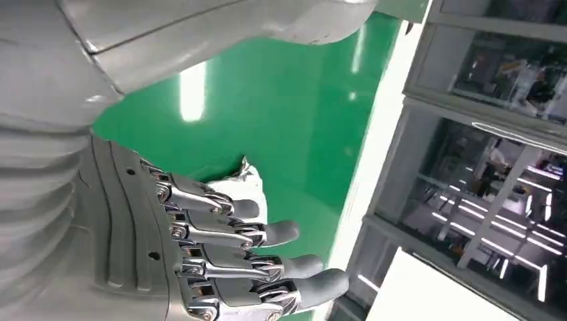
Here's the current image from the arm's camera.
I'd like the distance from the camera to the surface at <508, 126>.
The surface at <508, 126> sits about 2.193 metres away.
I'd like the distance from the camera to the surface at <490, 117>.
The surface at <490, 117> sits about 2.261 metres away.
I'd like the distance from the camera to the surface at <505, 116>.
The surface at <505, 116> sits about 2.200 metres away.
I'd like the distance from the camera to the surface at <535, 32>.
The surface at <535, 32> sits about 2.049 metres away.
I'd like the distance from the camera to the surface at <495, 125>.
The surface at <495, 125> sits about 2.231 metres away.
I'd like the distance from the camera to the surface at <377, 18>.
The surface at <377, 18> sits about 0.588 metres away.
